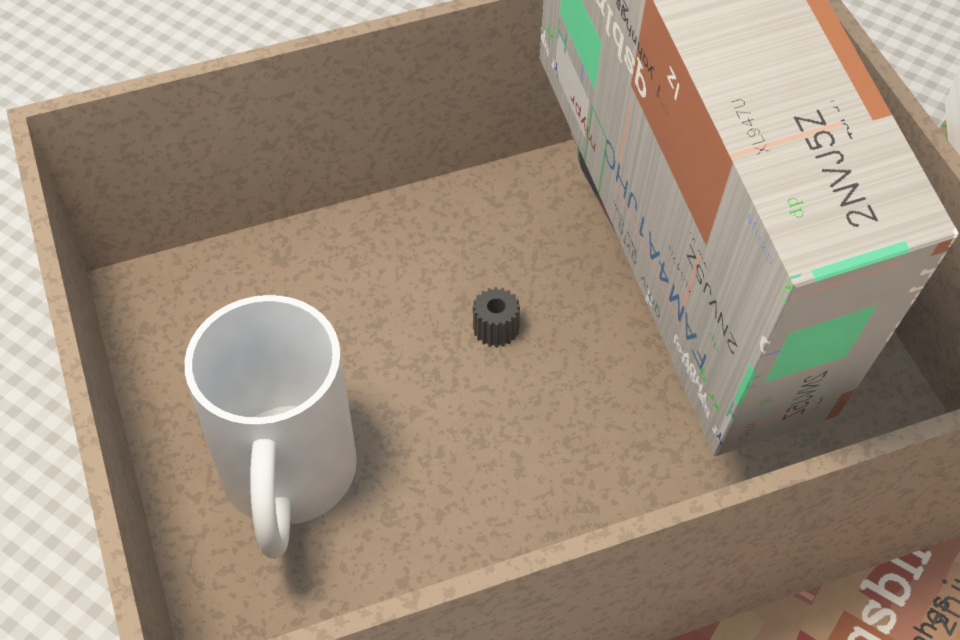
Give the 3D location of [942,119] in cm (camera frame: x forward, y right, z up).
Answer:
(78.4, 26.9, 11.7)

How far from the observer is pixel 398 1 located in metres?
0.844

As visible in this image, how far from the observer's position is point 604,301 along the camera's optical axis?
2.311 feet

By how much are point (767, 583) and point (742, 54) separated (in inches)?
9.56

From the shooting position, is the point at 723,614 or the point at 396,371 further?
the point at 396,371

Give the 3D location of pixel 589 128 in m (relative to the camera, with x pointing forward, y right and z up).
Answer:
(0.608, 0.049, 0.087)

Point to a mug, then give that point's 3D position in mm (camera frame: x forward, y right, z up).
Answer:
(268, 379), at (641, -101, -28)

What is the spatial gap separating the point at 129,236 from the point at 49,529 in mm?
162

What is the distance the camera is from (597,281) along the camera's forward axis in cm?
71.2

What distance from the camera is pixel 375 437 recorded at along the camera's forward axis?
0.657m

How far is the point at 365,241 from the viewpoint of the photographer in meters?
0.728

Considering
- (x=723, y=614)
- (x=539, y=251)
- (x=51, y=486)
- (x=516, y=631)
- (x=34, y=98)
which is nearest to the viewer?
(x=516, y=631)

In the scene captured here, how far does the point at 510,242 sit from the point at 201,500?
8.48 inches

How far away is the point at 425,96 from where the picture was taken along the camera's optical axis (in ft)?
2.303

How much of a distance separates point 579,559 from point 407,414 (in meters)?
0.190

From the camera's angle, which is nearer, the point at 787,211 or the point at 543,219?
the point at 787,211

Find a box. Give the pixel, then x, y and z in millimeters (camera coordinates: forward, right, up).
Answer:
(749, 196), at (441, 88, 40)

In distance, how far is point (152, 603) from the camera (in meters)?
0.543

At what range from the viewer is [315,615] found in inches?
23.77
